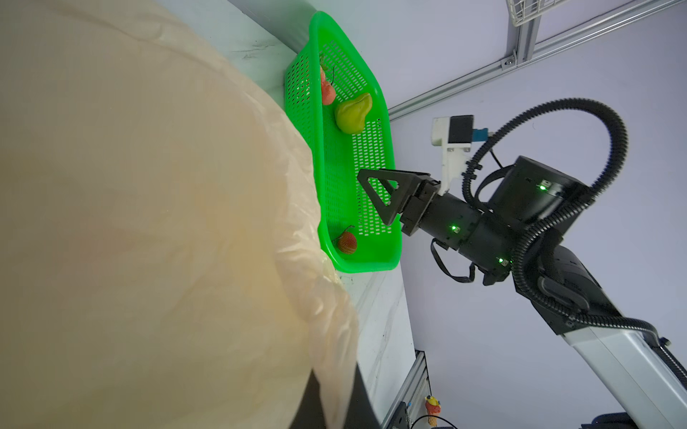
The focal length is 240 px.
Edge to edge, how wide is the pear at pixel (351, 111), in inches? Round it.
3 in.
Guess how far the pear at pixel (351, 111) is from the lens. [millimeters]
496 mm.
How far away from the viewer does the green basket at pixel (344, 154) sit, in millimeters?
532 mm.
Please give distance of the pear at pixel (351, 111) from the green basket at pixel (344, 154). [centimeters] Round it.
8 cm.
